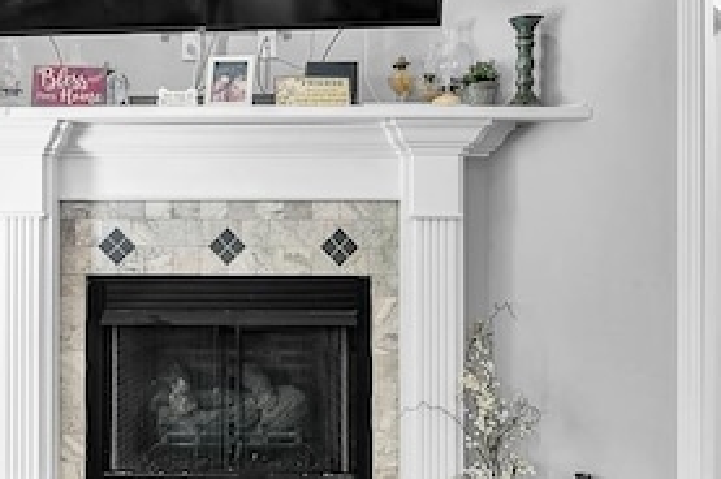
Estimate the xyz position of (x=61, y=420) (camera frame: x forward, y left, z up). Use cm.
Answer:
(229, 105, -63)

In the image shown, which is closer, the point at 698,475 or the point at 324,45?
the point at 698,475

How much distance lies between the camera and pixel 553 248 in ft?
7.74

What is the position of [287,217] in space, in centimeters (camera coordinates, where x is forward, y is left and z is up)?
(239, 27, 8)

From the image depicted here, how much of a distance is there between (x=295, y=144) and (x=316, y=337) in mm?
698

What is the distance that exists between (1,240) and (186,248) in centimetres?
61

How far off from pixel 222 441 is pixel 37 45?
5.19 ft

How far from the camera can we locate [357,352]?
2440 millimetres

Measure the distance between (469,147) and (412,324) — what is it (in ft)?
1.98

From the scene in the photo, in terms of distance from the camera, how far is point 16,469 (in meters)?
2.16

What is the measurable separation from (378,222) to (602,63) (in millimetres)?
837

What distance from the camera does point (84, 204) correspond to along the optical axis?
2.30 m

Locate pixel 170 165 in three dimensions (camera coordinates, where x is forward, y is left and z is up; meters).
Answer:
(2.29, 0.66, 0.25)

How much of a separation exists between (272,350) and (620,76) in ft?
4.67

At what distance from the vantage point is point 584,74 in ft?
7.49

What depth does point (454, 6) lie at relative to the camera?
252 centimetres

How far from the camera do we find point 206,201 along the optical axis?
2.34 metres

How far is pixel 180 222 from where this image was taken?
2.34 metres

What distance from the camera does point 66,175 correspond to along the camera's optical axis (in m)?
2.27

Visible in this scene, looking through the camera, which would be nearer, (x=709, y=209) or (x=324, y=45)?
(x=709, y=209)
